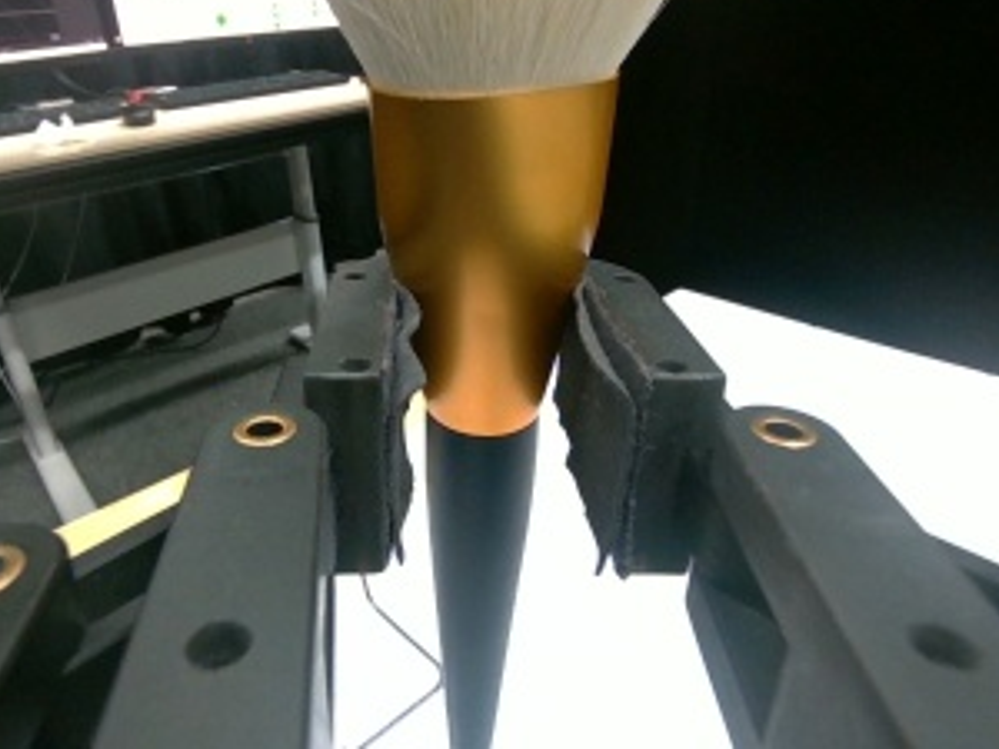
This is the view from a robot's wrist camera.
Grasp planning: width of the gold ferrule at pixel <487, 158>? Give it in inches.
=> 1.0
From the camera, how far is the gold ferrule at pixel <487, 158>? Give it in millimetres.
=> 87
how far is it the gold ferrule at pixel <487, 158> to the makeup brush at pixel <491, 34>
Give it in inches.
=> 0.6
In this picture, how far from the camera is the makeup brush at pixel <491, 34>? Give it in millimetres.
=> 79
